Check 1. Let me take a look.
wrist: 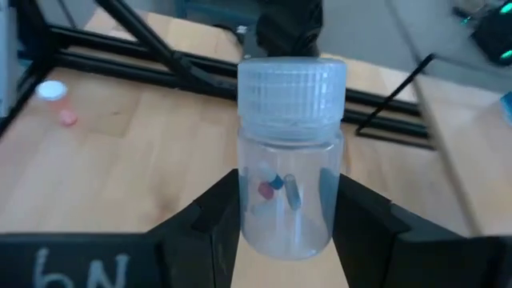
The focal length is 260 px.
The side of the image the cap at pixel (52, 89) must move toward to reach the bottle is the right.
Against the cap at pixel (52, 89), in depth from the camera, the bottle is closer.
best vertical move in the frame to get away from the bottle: down
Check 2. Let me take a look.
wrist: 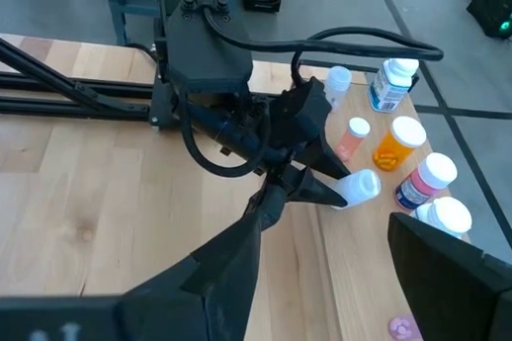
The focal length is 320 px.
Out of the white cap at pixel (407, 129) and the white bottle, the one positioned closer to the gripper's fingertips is the white cap.
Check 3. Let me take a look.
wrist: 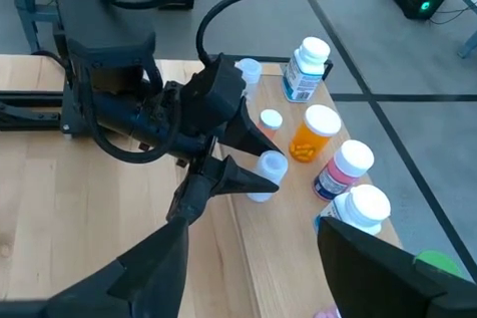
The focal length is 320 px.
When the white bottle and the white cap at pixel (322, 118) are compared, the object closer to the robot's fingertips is the white cap.
